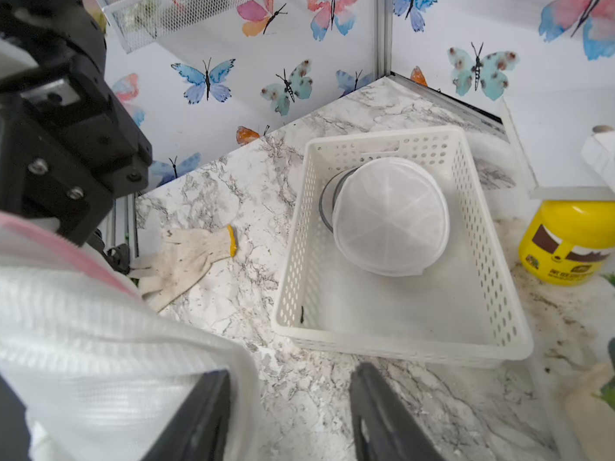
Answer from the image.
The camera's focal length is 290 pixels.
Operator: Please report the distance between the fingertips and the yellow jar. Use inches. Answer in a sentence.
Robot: From the fingertips, the distance to the yellow jar comes to 13.9 inches.
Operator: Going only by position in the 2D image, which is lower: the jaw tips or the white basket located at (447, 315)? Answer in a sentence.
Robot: In the 2D image, the jaw tips appear lower than the white basket located at (447, 315).
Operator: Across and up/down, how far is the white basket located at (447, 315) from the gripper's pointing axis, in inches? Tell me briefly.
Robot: You'd move 8.0 inches right and 7.1 inches down.
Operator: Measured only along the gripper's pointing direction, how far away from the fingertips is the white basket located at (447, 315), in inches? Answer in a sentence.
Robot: In the pointing direction, the distance still to close between the jaws and the white basket located at (447, 315) is 8.5 inches.
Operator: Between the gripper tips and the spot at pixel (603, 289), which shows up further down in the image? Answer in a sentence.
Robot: In the image, the gripper tips appear further down.
